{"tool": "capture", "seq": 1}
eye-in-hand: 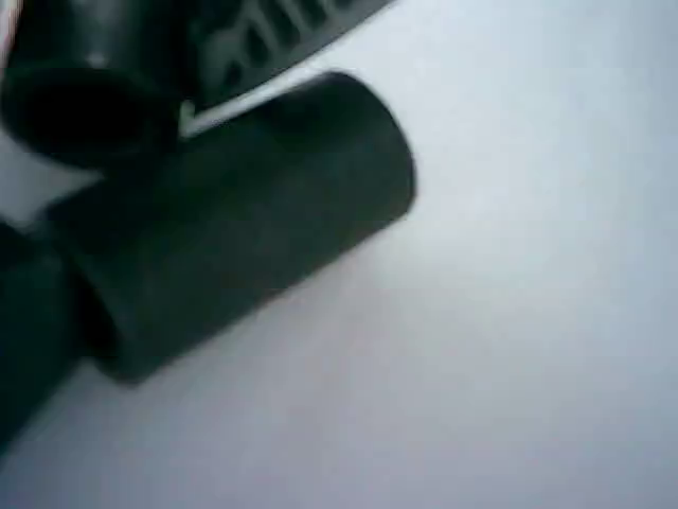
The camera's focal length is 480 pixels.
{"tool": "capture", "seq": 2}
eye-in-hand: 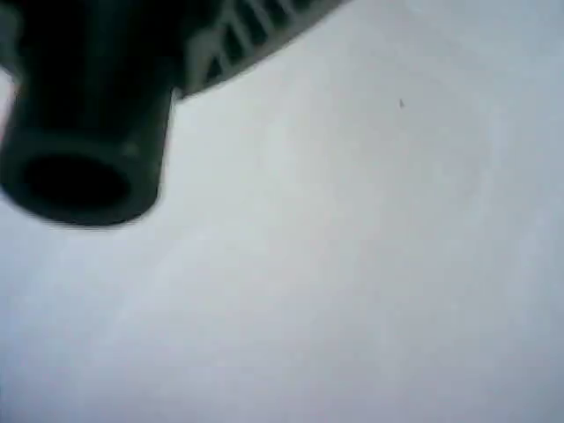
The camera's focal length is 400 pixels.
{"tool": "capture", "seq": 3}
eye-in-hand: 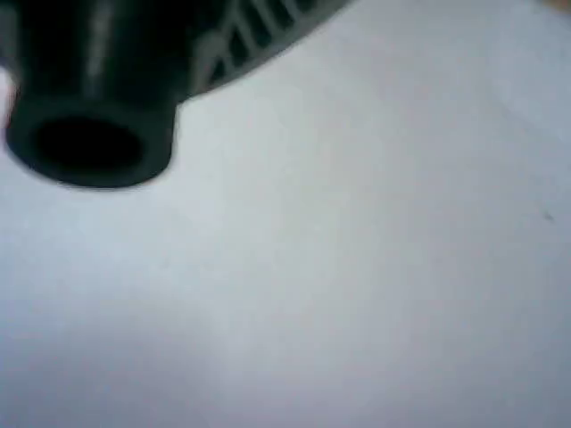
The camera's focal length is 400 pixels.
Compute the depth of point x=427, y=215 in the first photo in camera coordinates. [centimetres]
The z-distance from the camera to point x=427, y=215 in the first photo is 13 cm.
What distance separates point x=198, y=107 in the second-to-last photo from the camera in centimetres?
The z-distance from the camera to point x=198, y=107 in the second-to-last photo is 19 cm.
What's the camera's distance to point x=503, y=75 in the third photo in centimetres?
The depth of point x=503, y=75 in the third photo is 14 cm.
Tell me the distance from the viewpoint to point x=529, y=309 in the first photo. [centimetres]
From the look of it, point x=529, y=309 in the first photo is 14 cm from the camera.
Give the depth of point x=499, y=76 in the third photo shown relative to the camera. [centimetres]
The estimated depth of point x=499, y=76 in the third photo shown from the camera is 14 cm.
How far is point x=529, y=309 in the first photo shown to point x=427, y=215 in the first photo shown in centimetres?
The estimated distance from point x=427, y=215 in the first photo shown to point x=529, y=309 in the first photo shown is 4 cm.
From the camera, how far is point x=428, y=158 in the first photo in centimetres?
In camera coordinates, point x=428, y=158 in the first photo has a depth of 12 cm.
